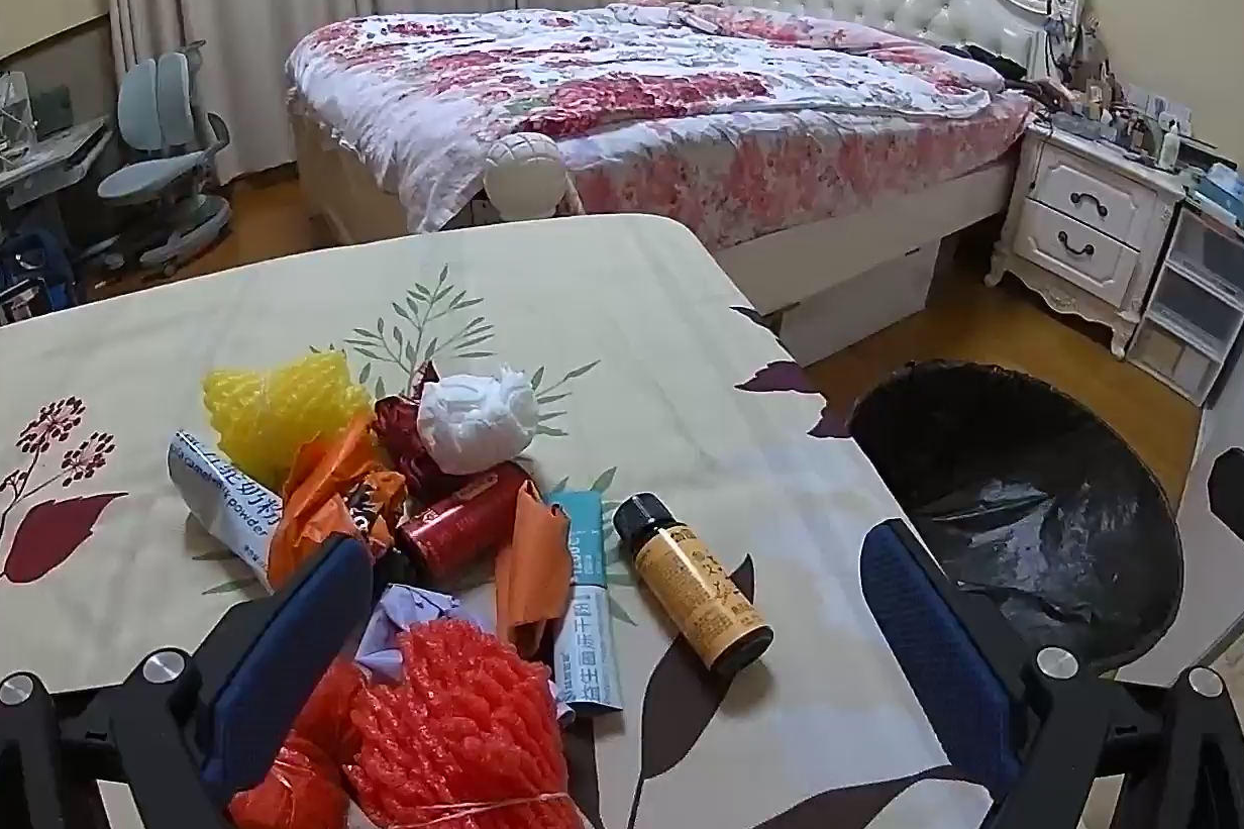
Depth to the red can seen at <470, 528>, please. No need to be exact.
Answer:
Estimated at 21 cm.
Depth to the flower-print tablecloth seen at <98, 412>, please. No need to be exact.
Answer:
Estimated at 28 cm.
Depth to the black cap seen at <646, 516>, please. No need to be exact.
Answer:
Estimated at 21 cm.
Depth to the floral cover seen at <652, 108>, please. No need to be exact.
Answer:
Estimated at 80 cm.
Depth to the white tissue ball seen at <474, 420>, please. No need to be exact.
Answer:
Estimated at 21 cm.
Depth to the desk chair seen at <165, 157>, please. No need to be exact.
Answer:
Estimated at 192 cm.
